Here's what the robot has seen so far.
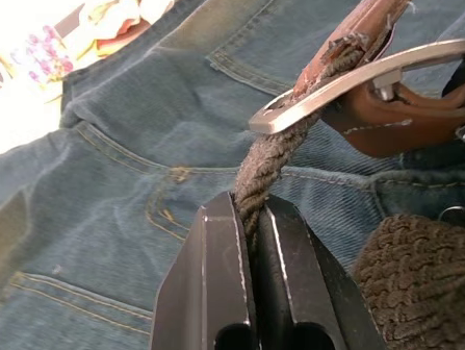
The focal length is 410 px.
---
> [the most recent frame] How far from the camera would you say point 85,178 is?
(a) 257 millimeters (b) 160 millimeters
(a)
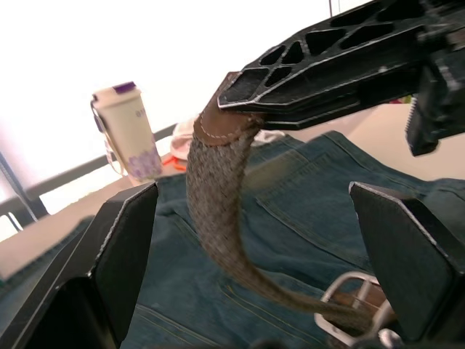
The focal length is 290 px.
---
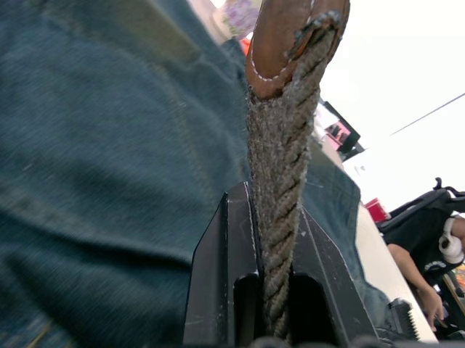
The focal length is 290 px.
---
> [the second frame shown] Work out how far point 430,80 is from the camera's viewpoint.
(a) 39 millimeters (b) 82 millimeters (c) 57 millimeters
(b)
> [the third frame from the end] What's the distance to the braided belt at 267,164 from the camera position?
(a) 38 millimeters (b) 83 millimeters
(b)
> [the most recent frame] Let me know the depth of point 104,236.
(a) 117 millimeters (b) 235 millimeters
(a)
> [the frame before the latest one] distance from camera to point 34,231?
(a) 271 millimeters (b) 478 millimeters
(b)
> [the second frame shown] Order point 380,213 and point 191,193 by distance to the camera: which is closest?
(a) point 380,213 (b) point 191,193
(a)
